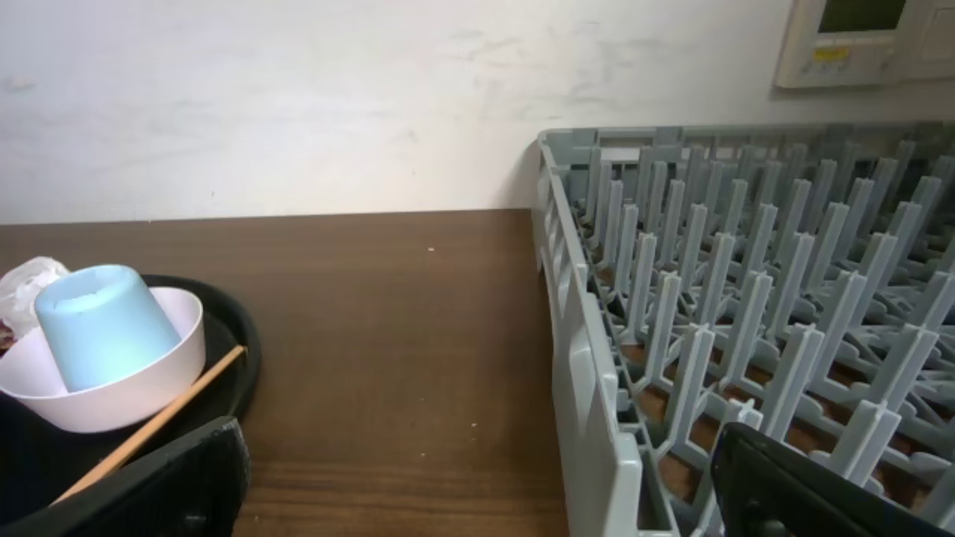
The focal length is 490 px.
What lateral correction lines the TCP up with the cup near <97, 319>? Round it. Don't use digits. twenty-five centimetres left
How far forward, along the gripper's axis, is the cup near <97, 319> from the tips of the jaws? Round it. Don't use digits. twenty centimetres
